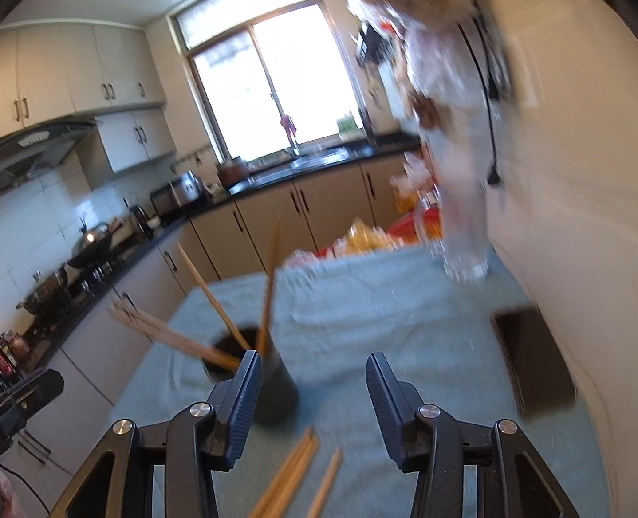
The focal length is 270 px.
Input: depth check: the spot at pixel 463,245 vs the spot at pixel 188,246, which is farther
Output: the spot at pixel 188,246
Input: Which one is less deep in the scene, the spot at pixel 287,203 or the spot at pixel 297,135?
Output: the spot at pixel 287,203
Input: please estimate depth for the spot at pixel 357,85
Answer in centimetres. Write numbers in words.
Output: one hundred fifty-eight centimetres
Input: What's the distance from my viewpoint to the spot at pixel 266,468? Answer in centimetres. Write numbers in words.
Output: twenty-two centimetres
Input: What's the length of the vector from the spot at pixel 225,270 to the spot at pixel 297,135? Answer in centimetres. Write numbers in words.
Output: one hundred eleven centimetres
